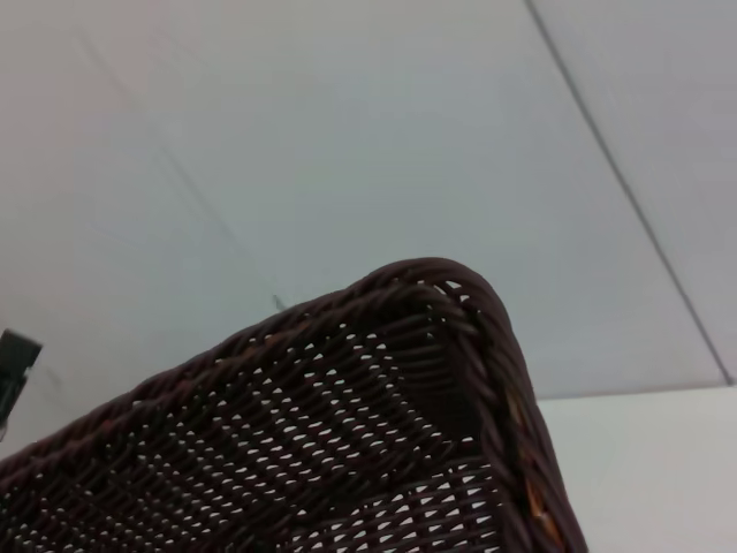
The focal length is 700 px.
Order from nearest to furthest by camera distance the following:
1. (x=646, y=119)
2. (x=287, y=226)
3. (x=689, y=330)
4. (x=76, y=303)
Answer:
(x=646, y=119) → (x=689, y=330) → (x=287, y=226) → (x=76, y=303)

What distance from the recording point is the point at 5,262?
1032 millimetres

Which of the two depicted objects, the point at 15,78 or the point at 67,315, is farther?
the point at 67,315

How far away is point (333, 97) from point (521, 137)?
5.72 inches

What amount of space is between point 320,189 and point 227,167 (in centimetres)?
10.3

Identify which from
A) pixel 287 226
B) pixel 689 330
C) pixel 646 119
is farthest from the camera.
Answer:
pixel 287 226

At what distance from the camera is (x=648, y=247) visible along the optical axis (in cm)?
44.7

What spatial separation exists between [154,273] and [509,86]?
20.57 inches

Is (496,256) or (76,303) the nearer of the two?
(496,256)

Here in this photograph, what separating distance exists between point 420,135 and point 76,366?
862mm

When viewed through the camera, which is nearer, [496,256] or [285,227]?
[496,256]

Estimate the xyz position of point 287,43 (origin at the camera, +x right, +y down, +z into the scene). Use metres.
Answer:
(-0.064, -0.168, 0.503)

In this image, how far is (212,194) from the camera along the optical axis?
0.66 meters

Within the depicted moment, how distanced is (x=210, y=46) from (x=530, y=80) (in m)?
0.26

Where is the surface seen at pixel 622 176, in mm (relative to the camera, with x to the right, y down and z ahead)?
(150, -62, 428)

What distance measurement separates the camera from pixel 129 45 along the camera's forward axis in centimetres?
59.6

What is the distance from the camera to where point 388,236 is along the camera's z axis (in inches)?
22.36

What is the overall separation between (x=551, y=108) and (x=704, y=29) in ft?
0.31

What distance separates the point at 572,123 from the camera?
1.389ft

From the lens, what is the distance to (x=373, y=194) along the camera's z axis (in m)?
0.55

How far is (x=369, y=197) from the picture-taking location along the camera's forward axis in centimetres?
55.3

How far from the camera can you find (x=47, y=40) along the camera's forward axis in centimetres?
65.4

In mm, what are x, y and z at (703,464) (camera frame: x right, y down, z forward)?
(202, 115, 435)
